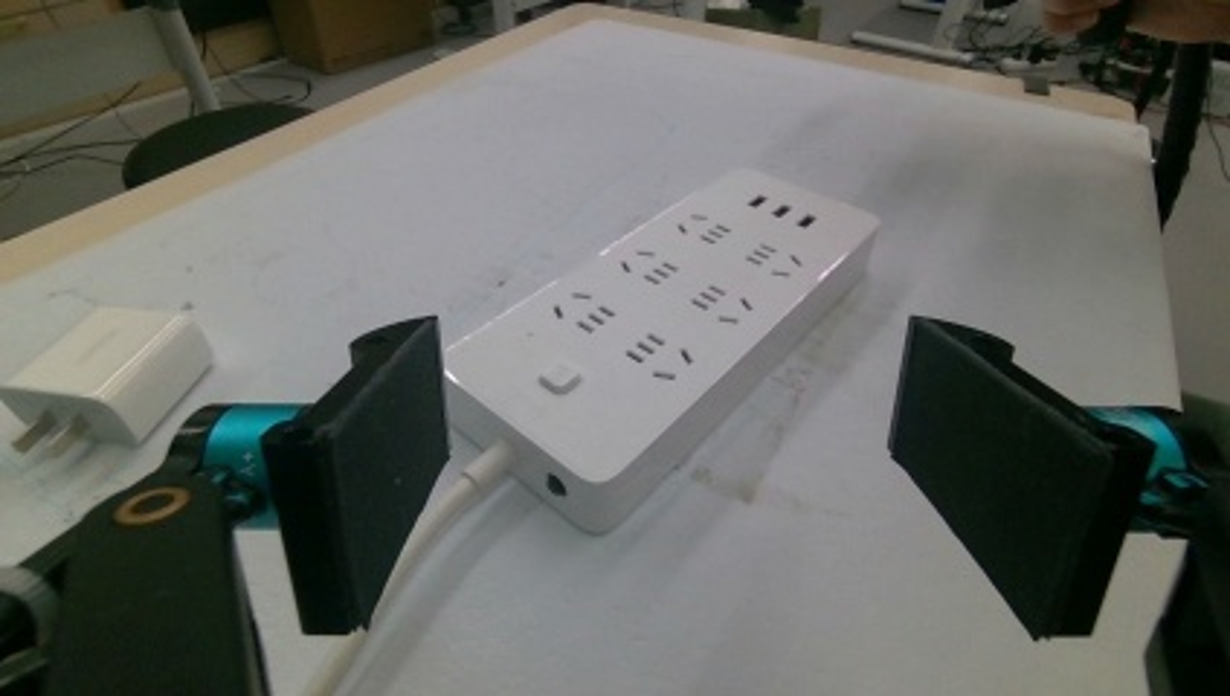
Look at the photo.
the power strip at (607, 369) width (real): 9 cm
the power strip at (607, 369) depth value: 23 cm
